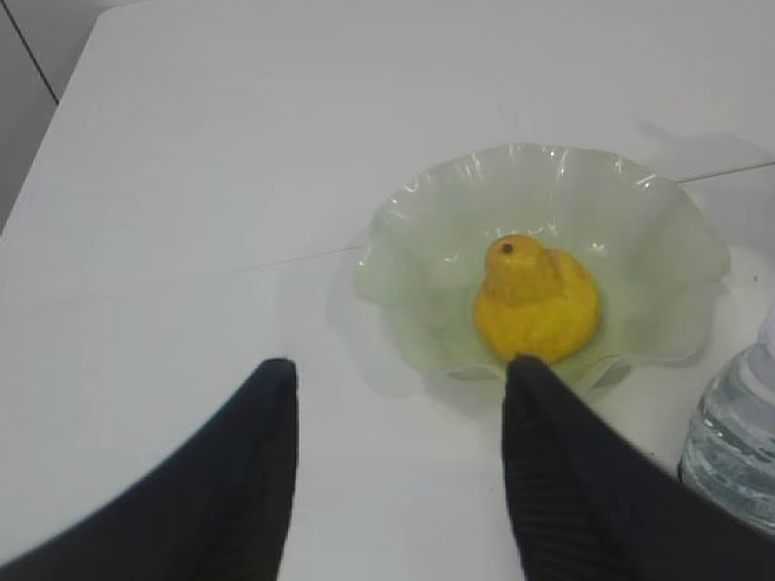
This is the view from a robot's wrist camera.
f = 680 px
Relative to the gripper, how far over to the left or right is the yellow pear?
Answer:
right 8 centimeters
Tell me the sideways distance I'd have to cover to line up with the green plate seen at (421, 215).
Answer:
right 2 centimeters
What forward distance along the approach axis separates the fingertips from the green plate?
Answer:
35 centimeters
